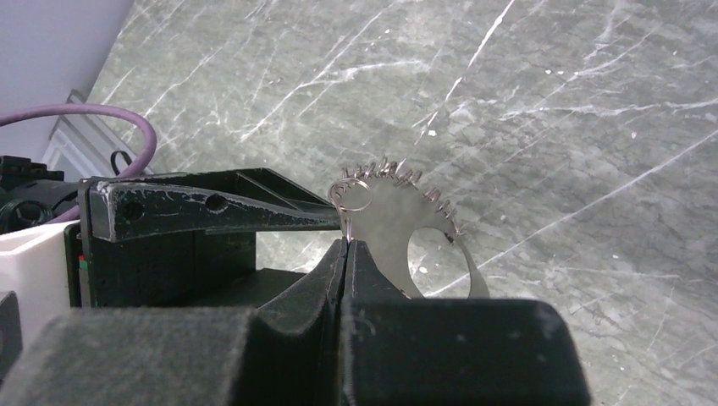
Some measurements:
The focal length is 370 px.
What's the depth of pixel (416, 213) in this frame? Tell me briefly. From the viewpoint of this photo, pixel (416, 213) is 21.0 cm away.
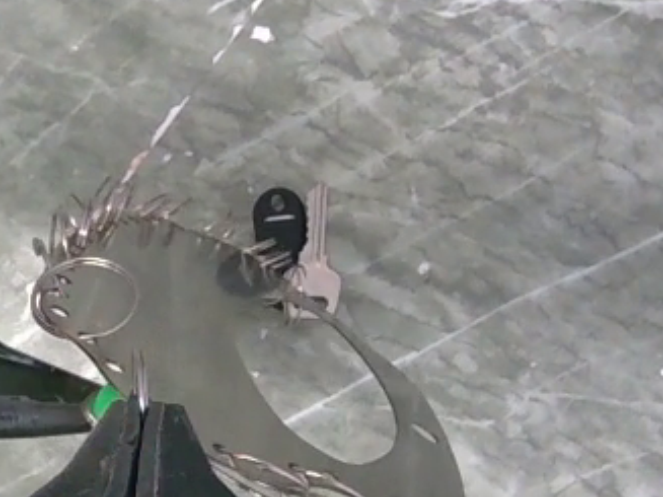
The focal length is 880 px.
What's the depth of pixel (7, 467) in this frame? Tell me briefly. From the viewpoint of this photo, pixel (7, 467) is 37.3 cm away.
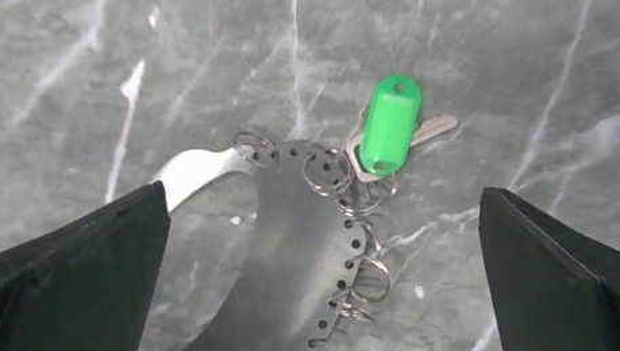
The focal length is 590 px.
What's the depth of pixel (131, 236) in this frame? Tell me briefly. From the viewpoint of this photo, pixel (131, 236) is 12.8 cm away.
